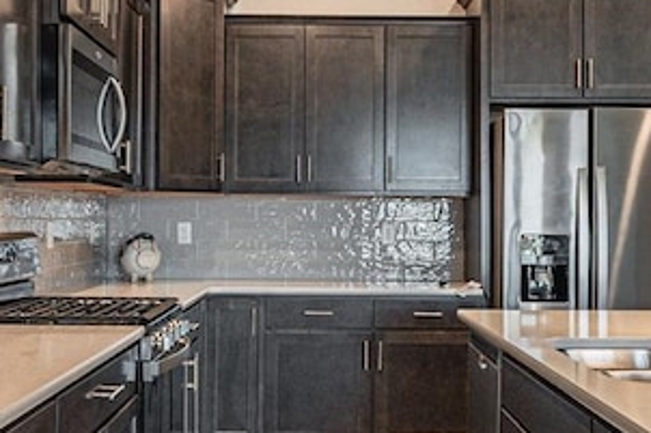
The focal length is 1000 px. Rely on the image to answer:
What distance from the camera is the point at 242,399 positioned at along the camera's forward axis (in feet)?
16.0

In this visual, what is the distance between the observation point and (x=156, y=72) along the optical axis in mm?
4872

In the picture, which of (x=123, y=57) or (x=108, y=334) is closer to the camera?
(x=108, y=334)

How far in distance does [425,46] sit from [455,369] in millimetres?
1652

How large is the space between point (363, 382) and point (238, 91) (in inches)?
63.7

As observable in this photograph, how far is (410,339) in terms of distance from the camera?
4.89 metres

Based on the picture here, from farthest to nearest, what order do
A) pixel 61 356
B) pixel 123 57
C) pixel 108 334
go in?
pixel 123 57 > pixel 108 334 > pixel 61 356

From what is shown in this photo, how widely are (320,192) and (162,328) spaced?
78.8 inches

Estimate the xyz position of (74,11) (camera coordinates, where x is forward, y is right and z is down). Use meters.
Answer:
(3.21, -0.80, -0.65)

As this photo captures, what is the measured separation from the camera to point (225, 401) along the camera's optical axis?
4.87 meters

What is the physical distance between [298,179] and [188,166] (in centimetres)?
57

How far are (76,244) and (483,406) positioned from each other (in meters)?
2.36

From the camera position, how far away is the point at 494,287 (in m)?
4.81

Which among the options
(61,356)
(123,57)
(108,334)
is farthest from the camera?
(123,57)

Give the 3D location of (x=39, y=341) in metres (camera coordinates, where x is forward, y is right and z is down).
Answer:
(2.56, -0.73, 0.32)

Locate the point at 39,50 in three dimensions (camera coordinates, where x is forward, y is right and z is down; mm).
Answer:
(3057, -866, -502)

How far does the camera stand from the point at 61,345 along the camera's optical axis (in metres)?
2.48

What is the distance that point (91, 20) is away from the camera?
3399 mm

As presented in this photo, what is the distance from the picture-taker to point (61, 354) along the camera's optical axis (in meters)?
2.32

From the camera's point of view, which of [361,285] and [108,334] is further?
[361,285]

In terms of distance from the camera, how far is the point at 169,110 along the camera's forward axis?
4925 millimetres

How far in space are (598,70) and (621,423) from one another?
11.4 ft
